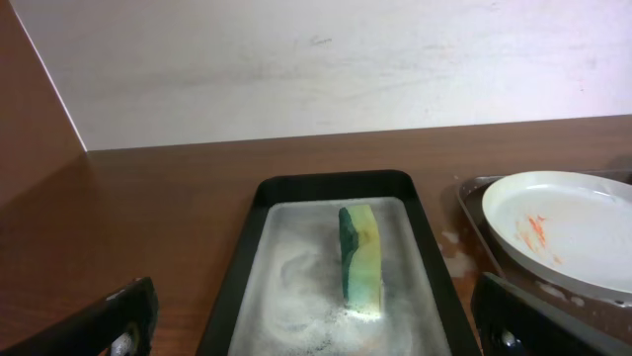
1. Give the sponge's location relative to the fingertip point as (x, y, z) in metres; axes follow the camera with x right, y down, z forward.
(0.039, 0.027, 0.178)
